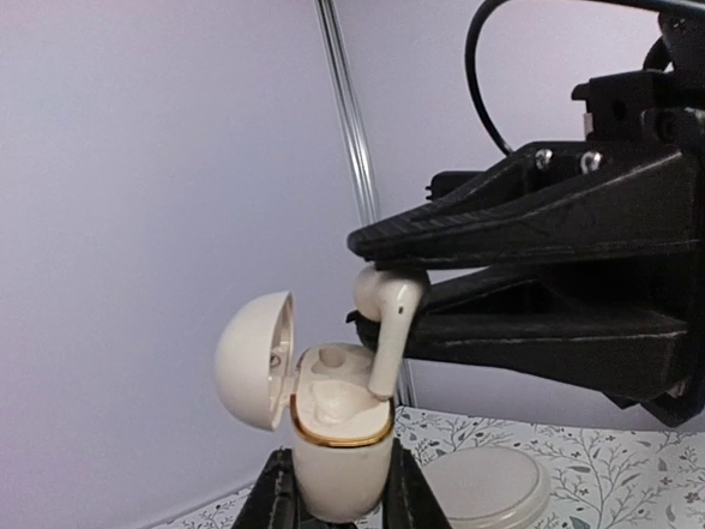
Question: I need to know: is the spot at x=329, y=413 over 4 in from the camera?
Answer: nope

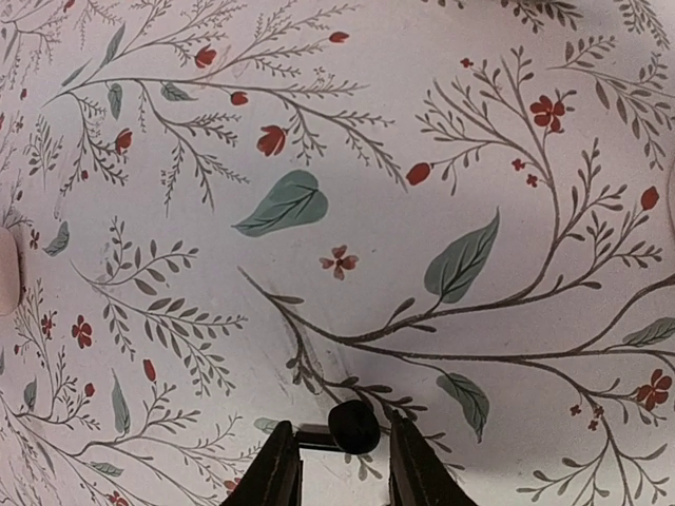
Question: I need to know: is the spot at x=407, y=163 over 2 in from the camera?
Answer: yep

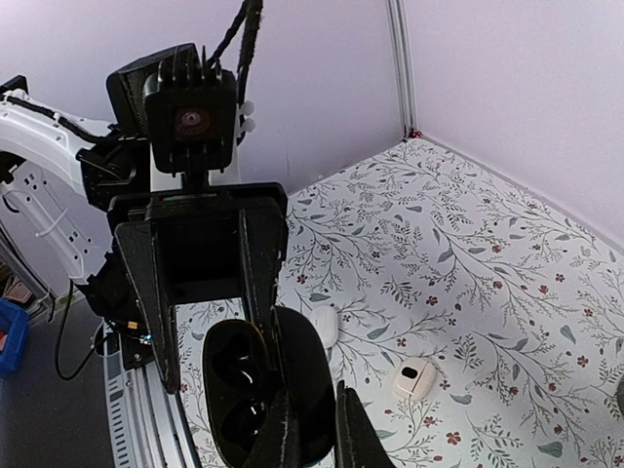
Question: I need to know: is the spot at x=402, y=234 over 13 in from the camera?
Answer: yep

